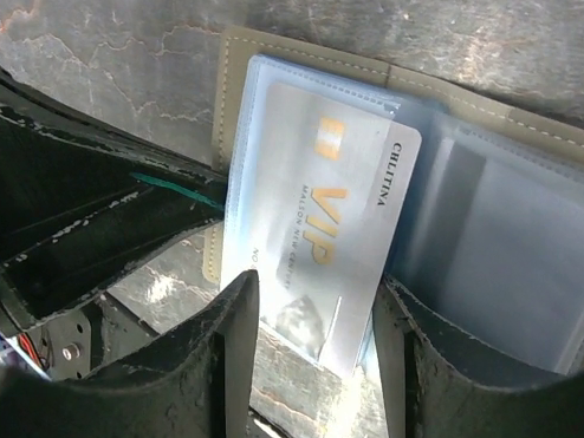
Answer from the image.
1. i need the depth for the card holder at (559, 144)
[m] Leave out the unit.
0.116
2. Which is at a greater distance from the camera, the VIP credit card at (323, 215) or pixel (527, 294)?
VIP credit card at (323, 215)
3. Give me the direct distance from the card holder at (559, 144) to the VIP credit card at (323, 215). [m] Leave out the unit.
0.068
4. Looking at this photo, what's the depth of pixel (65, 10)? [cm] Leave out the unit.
23.0
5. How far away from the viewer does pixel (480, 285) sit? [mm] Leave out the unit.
129
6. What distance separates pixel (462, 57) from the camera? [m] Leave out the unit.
0.127
